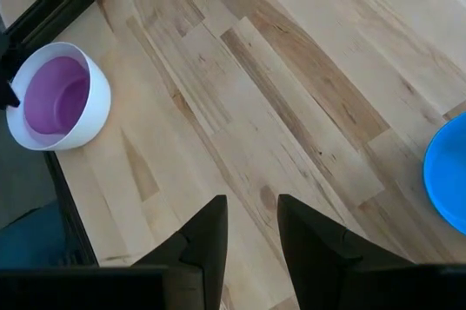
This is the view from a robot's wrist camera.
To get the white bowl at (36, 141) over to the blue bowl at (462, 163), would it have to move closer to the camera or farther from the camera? closer
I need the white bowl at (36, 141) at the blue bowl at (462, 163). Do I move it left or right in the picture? right
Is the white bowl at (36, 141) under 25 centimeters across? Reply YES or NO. YES
